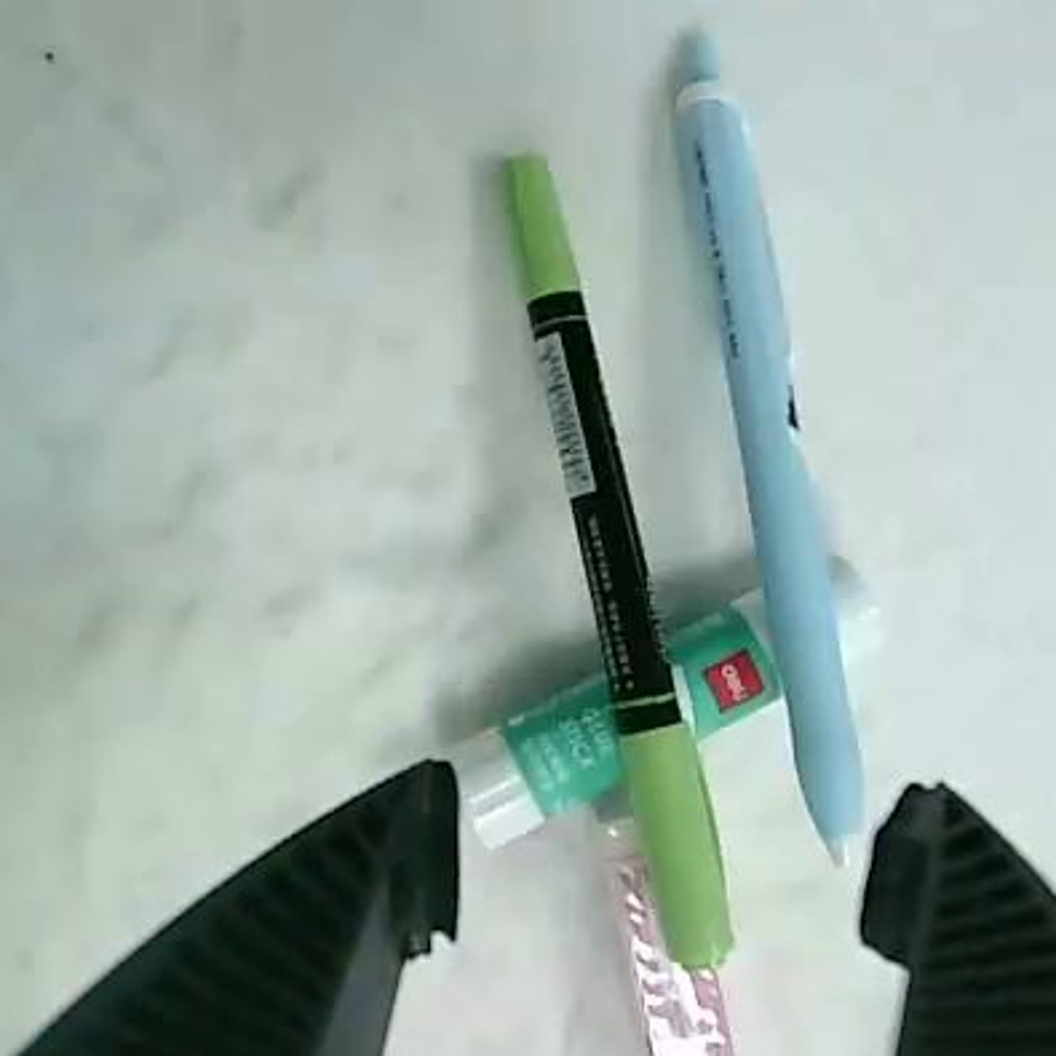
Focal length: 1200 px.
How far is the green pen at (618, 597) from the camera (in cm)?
21.9
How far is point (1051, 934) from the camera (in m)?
0.102
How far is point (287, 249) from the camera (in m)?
0.220
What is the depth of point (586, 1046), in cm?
24.3
